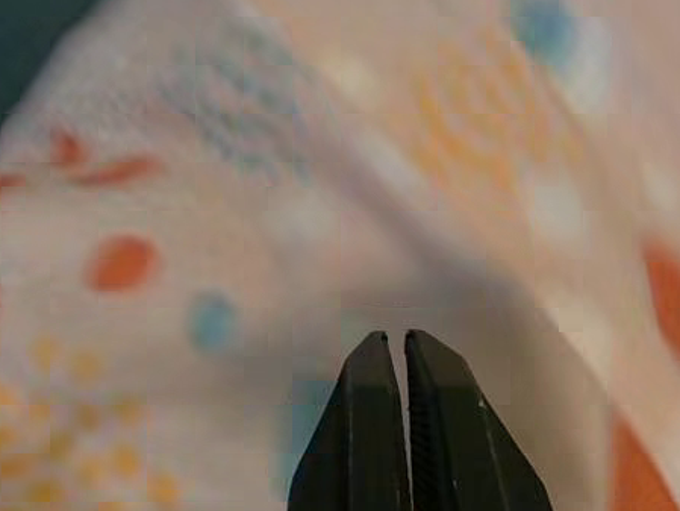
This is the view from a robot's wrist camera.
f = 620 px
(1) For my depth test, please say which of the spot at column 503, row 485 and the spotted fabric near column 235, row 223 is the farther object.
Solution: the spotted fabric near column 235, row 223
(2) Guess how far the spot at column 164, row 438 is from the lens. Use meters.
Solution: 0.121 meters
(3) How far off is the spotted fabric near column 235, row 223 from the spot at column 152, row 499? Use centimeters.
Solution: 5.8 centimeters
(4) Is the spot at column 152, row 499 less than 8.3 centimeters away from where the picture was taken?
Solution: no
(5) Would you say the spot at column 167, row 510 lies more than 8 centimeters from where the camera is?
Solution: yes
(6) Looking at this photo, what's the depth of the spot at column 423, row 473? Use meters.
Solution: 0.082 meters
